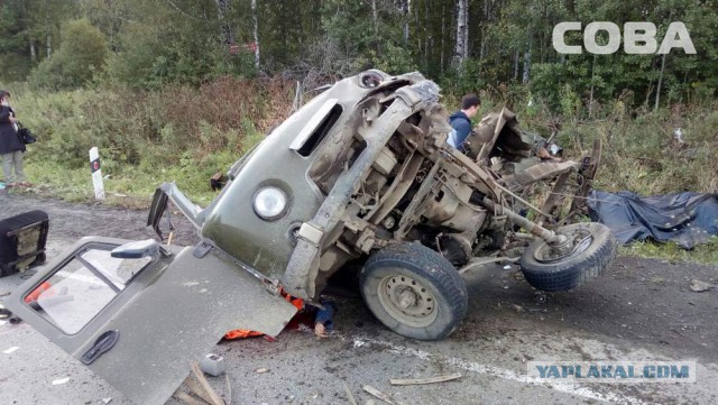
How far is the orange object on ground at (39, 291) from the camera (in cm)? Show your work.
Opposite edges: (26, 303), (49, 281)
Physical span: about 20.0 cm
Span in the image = sqrt((49 - 26)^2 + (303 - 281)^2) = 32 px
Focal length: about 520 px
Distance = focal length * physical span / span in the image = 520 * 20.0 / 32 = 325.0 cm
